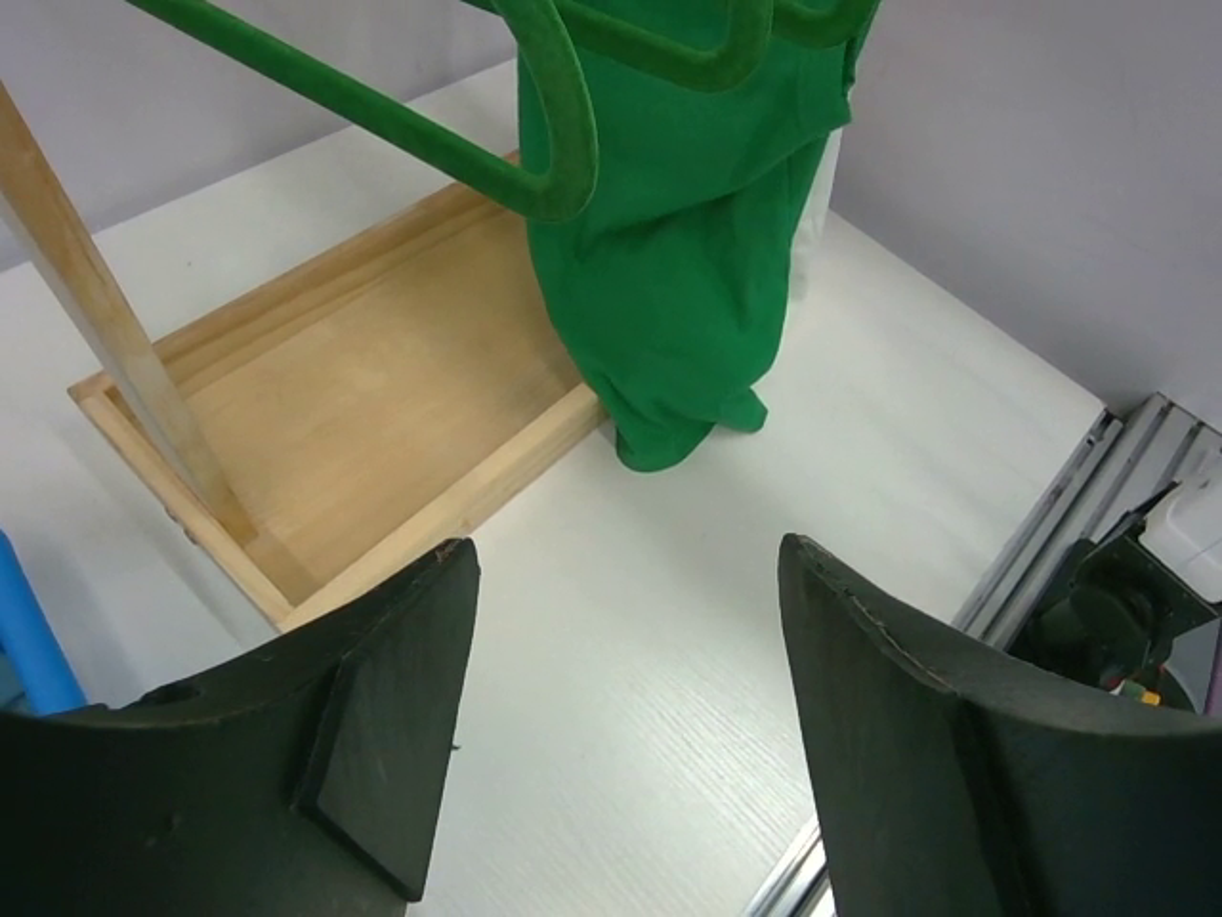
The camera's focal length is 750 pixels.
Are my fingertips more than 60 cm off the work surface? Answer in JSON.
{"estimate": false}

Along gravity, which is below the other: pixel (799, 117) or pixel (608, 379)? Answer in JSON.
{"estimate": "pixel (608, 379)"}

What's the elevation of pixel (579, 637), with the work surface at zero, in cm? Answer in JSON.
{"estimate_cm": 0.0}

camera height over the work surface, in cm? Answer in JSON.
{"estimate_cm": 48.3}

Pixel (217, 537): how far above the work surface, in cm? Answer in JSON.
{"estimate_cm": 5.1}

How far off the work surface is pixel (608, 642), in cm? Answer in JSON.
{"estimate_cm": 0.0}

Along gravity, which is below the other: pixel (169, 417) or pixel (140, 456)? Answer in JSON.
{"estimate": "pixel (140, 456)"}

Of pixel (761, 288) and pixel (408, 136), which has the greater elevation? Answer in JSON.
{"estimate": "pixel (408, 136)"}

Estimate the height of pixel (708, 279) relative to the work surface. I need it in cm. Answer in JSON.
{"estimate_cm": 10.5}

